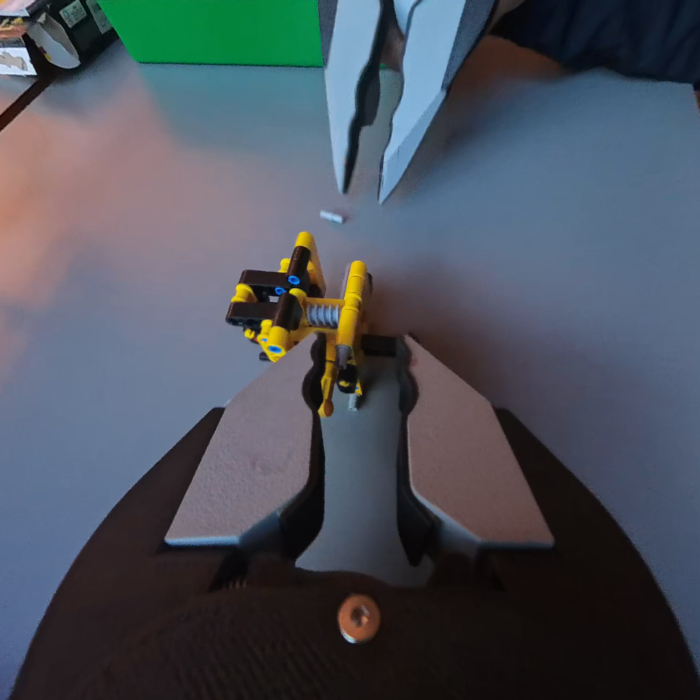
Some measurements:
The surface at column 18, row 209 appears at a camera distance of 29 cm.
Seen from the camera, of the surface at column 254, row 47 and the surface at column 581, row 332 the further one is the surface at column 254, row 47.
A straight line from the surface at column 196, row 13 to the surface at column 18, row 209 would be 22 cm long.
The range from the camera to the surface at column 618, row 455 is 16 cm.
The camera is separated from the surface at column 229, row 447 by 8 cm.
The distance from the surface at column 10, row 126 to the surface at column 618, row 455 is 54 cm.
